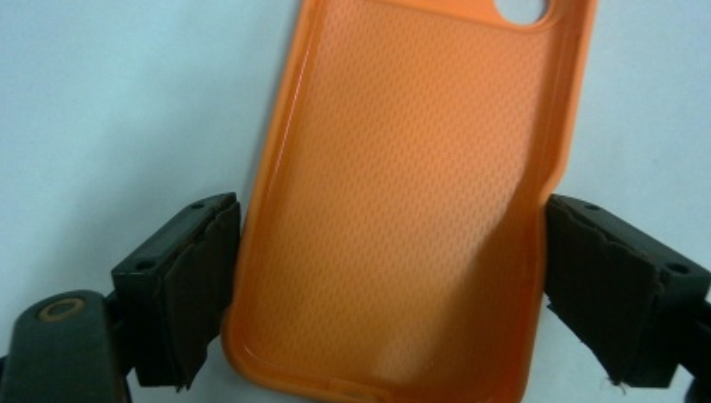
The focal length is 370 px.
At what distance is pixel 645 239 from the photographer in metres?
0.066

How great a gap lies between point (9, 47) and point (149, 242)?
0.091 metres

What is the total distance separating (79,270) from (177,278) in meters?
0.058

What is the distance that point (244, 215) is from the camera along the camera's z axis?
3.87 inches

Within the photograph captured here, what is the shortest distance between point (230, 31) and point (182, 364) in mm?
89

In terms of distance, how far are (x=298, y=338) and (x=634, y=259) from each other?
0.229 ft

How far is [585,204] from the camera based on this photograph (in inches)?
3.21

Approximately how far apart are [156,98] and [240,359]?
0.075m

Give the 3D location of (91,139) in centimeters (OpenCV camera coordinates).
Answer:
(-7.4, -1.7, 10.4)

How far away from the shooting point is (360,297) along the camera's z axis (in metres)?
0.094

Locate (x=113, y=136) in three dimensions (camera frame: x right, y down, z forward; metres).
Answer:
(-0.068, -0.018, 0.104)

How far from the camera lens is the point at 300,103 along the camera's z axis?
103 millimetres

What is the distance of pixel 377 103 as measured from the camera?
103 millimetres

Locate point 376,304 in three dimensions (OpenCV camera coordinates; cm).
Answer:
(0.5, 2.6, 9.3)

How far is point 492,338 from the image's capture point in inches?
3.66

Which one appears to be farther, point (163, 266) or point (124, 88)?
point (124, 88)

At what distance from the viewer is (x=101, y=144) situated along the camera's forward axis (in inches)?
4.07

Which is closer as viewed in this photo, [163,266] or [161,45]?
[163,266]

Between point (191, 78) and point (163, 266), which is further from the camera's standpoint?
point (191, 78)

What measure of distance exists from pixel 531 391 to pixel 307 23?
11.5 cm

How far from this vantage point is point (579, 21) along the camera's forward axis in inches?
4.09
